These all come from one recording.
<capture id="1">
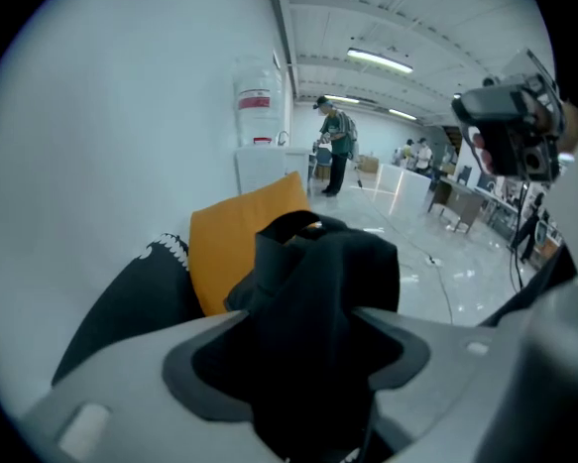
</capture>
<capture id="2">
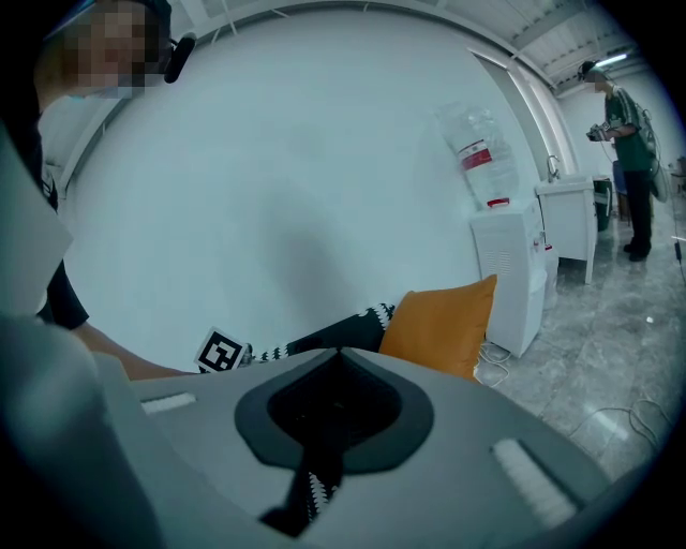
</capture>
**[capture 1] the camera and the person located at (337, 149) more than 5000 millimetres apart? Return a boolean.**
false

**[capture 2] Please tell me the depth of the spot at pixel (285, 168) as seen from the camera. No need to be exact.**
582 millimetres from the camera.

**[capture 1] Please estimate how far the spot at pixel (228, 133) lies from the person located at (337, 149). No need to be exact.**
Around 2139 millimetres.

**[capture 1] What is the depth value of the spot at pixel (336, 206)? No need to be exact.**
That's 2494 millimetres.

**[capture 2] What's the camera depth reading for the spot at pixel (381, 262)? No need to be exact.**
Depth: 695 millimetres.

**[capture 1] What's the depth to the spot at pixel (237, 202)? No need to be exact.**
It's roughly 466 millimetres from the lens.

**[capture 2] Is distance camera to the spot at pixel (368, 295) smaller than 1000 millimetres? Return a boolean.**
true

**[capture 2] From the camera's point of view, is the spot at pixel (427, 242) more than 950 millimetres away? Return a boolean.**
false

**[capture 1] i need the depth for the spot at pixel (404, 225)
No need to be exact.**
It's about 2180 millimetres away.

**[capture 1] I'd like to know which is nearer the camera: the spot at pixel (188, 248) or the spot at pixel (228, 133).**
The spot at pixel (188, 248).

